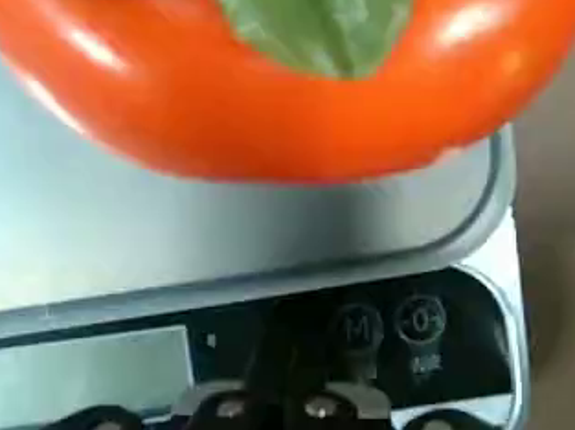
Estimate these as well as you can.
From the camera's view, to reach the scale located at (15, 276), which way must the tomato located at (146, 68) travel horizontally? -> left
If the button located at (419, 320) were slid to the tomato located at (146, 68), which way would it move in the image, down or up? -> up
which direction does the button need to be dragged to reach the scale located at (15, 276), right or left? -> left
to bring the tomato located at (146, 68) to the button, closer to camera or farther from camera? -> farther
